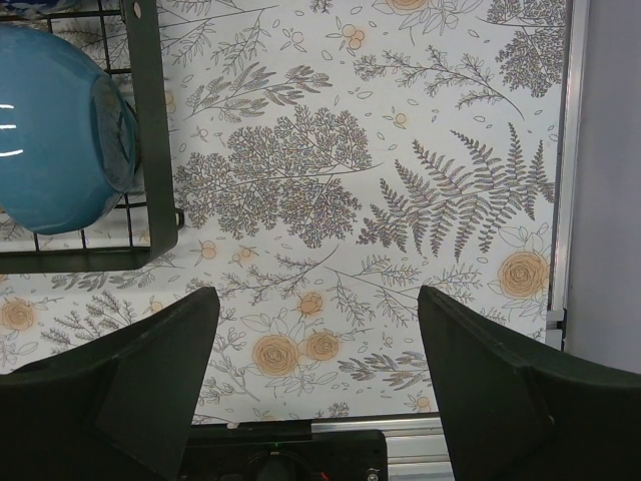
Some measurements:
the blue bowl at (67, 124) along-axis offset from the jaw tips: 0.092m
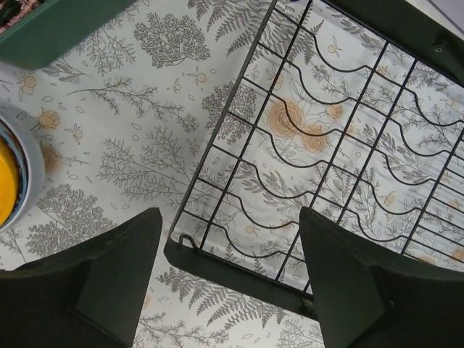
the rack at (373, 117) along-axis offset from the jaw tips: 0.178m
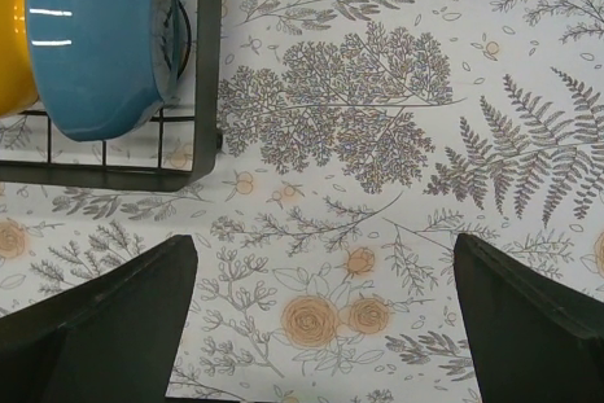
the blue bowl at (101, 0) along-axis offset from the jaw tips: 0.119m
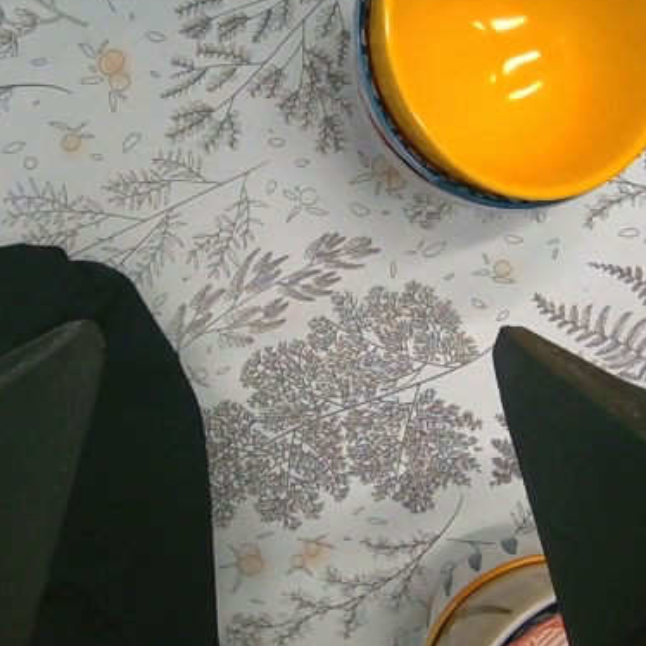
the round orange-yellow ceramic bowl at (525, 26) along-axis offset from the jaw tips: 0.143m
